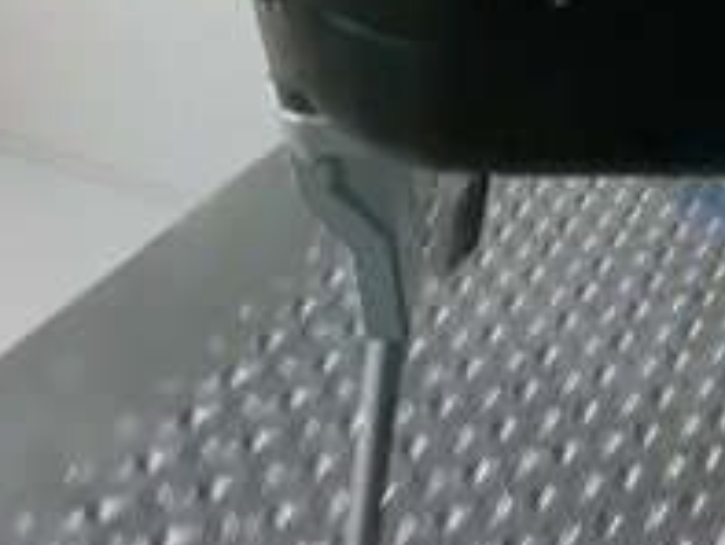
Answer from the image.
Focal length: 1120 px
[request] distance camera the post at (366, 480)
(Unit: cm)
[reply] The camera is 25.9 cm from the post at (366, 480).
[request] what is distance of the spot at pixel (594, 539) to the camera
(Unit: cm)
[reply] The depth is 30.3 cm.
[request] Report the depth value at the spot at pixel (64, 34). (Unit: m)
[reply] That's 1.596 m.
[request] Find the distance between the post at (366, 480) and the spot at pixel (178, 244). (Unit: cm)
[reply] 16.8 cm
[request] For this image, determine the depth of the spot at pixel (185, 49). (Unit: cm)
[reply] Roughly 151.3 cm.
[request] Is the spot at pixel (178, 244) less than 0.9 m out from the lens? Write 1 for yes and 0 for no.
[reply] 1
